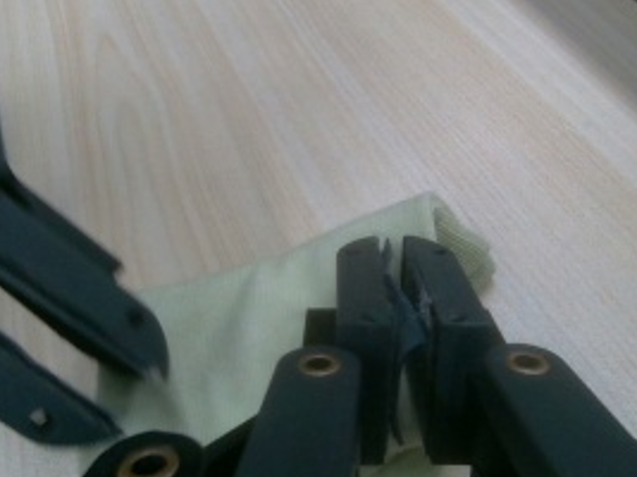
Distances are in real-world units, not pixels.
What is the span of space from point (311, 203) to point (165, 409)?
0.07m

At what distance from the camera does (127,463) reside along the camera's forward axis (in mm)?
54

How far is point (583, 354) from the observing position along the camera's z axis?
4.70 inches

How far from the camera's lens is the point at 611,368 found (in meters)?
0.12

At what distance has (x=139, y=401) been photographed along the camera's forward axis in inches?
4.62

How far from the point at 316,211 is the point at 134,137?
79mm

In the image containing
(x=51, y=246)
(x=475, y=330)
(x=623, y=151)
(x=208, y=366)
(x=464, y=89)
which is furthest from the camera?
(x=464, y=89)

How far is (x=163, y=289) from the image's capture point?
5.77 inches

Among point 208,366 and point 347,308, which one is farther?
point 208,366

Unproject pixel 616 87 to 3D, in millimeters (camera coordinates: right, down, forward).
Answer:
(94, -48, 158)

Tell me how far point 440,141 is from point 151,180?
9.7cm

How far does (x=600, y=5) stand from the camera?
178 mm

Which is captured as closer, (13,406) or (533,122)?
(13,406)

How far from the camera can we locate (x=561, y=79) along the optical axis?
16.4 centimetres

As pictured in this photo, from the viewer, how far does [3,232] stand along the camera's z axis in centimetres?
9.0

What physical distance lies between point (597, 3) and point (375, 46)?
8.0 cm

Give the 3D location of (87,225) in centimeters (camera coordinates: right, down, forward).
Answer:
(-7.6, -0.4, 17.3)

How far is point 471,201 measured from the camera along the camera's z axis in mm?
148

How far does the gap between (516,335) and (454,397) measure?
0.06 meters

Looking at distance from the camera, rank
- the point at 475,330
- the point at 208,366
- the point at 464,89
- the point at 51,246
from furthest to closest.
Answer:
the point at 464,89 → the point at 208,366 → the point at 51,246 → the point at 475,330

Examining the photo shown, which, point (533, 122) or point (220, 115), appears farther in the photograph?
point (220, 115)

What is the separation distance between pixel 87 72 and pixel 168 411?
0.525ft

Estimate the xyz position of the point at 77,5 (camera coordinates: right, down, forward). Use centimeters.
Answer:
(-11.1, -10.7, 24.5)
